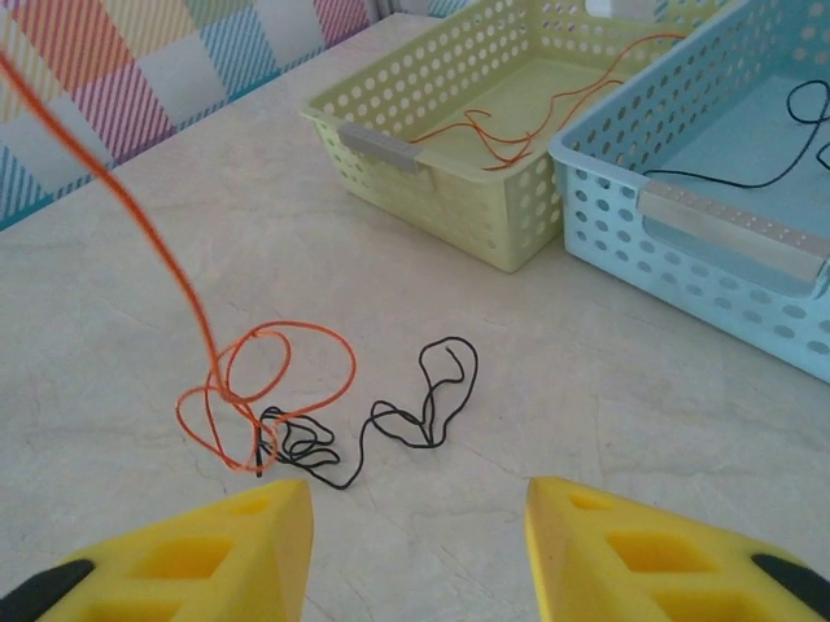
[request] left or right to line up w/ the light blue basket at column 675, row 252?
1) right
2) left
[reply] 1
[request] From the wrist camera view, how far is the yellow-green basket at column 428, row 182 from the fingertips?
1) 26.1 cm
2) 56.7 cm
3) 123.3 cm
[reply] 1
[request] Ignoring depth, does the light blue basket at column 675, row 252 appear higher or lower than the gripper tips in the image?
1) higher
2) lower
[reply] 1
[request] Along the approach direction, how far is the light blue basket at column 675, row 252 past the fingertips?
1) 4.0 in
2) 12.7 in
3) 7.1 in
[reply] 3
